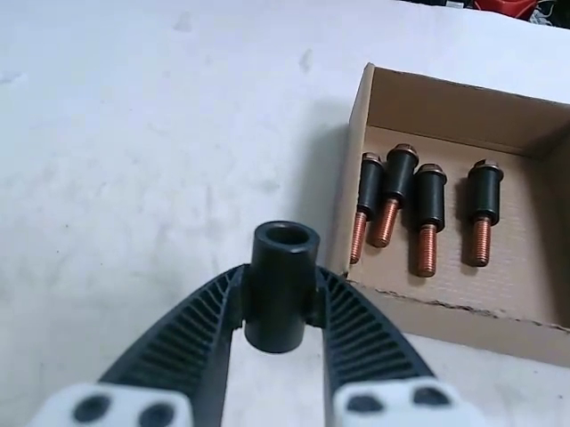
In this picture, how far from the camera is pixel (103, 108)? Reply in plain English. The estimated depth of pixel (103, 108) from the camera is 0.28 m.
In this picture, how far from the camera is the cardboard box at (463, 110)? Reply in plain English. The estimated depth of the cardboard box at (463, 110) from the camera is 0.26 m.
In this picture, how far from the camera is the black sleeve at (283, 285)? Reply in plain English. The estimated depth of the black sleeve at (283, 285) from the camera is 0.12 m.
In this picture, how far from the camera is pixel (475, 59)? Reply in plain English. The estimated depth of pixel (475, 59) from the camera is 0.35 m.
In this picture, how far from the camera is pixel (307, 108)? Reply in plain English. The estimated depth of pixel (307, 108) from the camera is 0.30 m.
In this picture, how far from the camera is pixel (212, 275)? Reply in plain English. The estimated depth of pixel (212, 275) from the camera is 0.22 m.
